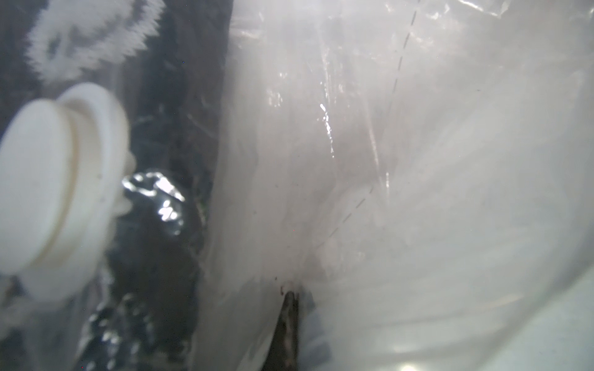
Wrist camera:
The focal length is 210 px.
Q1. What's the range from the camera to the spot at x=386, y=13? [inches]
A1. 4.5 in.

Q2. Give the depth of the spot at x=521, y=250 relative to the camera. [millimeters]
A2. 93 mm.

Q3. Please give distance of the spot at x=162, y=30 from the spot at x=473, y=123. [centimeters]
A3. 13.5 cm.

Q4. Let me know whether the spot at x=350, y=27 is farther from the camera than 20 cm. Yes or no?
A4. No.

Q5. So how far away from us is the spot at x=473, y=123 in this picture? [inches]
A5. 4.0 in.

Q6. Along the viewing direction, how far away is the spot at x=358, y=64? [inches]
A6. 4.2 in.

